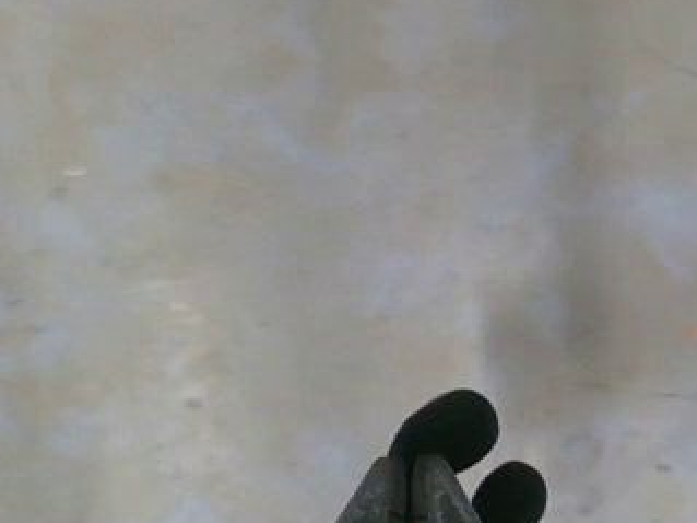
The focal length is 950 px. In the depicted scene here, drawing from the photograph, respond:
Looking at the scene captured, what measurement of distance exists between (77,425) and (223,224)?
62 mm

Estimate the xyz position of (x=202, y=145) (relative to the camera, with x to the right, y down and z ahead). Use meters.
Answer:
(-0.029, -0.023, 0.200)

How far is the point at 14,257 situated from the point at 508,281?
112 mm

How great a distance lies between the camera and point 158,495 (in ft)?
0.719

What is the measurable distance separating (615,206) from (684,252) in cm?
1.5

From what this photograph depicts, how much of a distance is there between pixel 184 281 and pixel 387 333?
0.046 metres

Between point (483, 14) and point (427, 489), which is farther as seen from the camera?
point (483, 14)

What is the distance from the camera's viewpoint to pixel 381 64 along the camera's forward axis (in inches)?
7.28

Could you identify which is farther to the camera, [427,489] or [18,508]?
[18,508]

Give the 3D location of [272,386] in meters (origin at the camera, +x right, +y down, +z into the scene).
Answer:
(-0.016, 0.027, 0.204)

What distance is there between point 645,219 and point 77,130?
0.393ft

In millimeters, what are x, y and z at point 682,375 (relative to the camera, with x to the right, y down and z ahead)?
(64, 22, 175)

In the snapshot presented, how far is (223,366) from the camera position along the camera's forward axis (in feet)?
0.681

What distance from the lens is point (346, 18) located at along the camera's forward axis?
0.186 m

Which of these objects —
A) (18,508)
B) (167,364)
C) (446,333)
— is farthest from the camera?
(18,508)

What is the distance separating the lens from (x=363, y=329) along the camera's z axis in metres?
0.195

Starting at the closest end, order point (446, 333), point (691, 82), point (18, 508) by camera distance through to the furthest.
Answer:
point (691, 82)
point (446, 333)
point (18, 508)

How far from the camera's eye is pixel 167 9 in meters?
0.198

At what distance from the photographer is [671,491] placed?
0.179 meters

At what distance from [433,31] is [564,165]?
0.115ft

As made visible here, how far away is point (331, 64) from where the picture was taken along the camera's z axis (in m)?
0.188

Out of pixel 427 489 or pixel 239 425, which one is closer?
pixel 427 489

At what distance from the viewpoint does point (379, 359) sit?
7.68 inches
